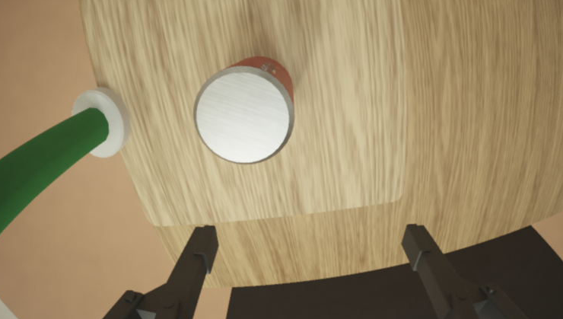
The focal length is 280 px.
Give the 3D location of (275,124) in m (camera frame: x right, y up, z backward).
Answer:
(-0.004, 0.024, -0.190)

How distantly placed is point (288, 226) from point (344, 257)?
10.5 cm

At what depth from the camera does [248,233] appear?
0.374 m

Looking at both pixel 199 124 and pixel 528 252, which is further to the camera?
pixel 528 252

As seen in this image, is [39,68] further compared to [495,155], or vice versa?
[39,68]

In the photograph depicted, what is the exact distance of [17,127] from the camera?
986 mm

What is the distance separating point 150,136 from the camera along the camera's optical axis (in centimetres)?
31.5

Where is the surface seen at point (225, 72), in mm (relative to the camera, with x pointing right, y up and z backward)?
(-38, 58, -177)

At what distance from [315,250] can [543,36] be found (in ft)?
1.522

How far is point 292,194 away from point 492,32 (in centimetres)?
33.1

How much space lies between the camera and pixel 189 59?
0.275 meters

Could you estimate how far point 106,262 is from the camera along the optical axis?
1341 mm

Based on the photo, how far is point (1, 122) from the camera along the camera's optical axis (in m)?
0.974

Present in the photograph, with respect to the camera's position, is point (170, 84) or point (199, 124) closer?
point (199, 124)

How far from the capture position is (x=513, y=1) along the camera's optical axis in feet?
0.718

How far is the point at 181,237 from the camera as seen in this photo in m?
0.383

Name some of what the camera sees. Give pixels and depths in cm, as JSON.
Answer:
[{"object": "can", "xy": [246, 111], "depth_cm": 18.7}]

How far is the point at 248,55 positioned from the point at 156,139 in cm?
15.3
